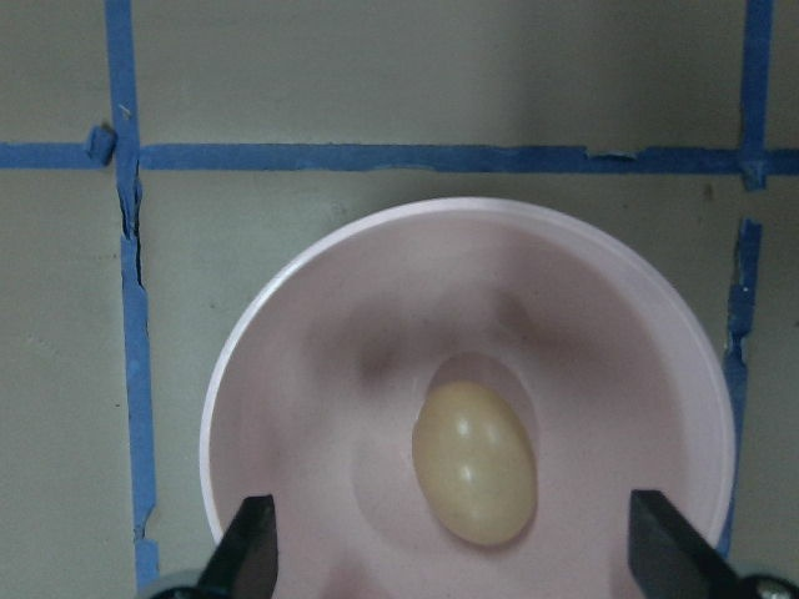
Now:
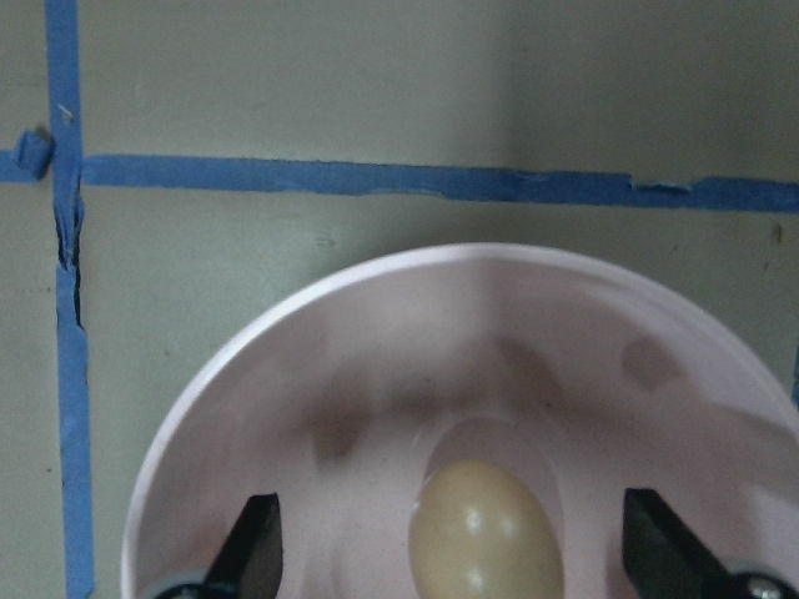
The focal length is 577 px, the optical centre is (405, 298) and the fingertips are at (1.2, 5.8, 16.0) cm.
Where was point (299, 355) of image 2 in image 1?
[322, 296]
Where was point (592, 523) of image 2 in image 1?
[561, 434]
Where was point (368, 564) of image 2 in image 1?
[382, 471]
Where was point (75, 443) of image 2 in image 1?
[138, 382]
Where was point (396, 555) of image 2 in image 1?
[403, 465]
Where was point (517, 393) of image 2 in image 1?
[499, 329]
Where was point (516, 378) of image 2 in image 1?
[497, 317]
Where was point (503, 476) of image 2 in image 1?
[487, 393]
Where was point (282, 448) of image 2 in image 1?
[311, 379]
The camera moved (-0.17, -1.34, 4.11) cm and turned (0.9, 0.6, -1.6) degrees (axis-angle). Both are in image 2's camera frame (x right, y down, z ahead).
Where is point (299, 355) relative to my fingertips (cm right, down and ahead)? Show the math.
Same point in image 1: (322, 296)
Lens distortion: small
Corrected for the turn = (322, 296) rotated by (-0.9, -0.6, 1.6) degrees = (316, 303)
Shift in y = 303 - 355 = -52 px
Pixels from centre = 303 - 298 = 5 px
Depth = (focal length * move down - pixels from centre * move ahead) / shift = (577 * (-1.34) - 5 * 4.11) / (-52) = (-773.18 - 20.55) / (-52) = -793.73 / (-52) = 15.3 cm
Right of the camera = (x - centre x) * depth / focal length = (299 - 405) * 15.3 / 577 = -2.8 cm
Down from the camera = (y - centre y) * depth / focal length = (355 - 298) * 15.3 / 577 = 1.5 cm
Offset = (right, down, depth) - fingertips = (-2.8, 1.5, 15.3) - (1.2, 5.8, 16.0) = (-4.0, -4.3, -0.7) cm
Would closing now pinch that exact spot? no
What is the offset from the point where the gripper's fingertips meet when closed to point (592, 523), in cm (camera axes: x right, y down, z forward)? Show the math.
Same point in image 1: (561, 434)
Lens distortion: small
Corrected for the turn = (561, 434) rotated by (-0.9, -0.6, 1.6) degrees = (551, 447)
Shift in y = 447 - 523 = -76 px
Pixels from centre = 447 - 298 = 149 px
Depth = (focal length * move down - pixels from centre * move ahead) / shift = (577 * (-1.34) - 149 * 4.11) / (-76) = (-773.18 - 612.39) / (-76) = -1385.57 / (-76) = 18.2 cm
Right of the camera = (x - centre x) * depth / focal length = (592 - 405) * 18.2 / 577 = 5.9 cm
Down from the camera = (y - centre y) * depth / focal length = (523 - 298) * 18.2 / 577 = 7.1 cm
Offset = (right, down, depth) - fingertips = (5.9, 7.1, 18.2) - (1.2, 5.8, 16.0) = (4.7, 1.3, 2.2) cm
Would closing now pinch that exact spot? no
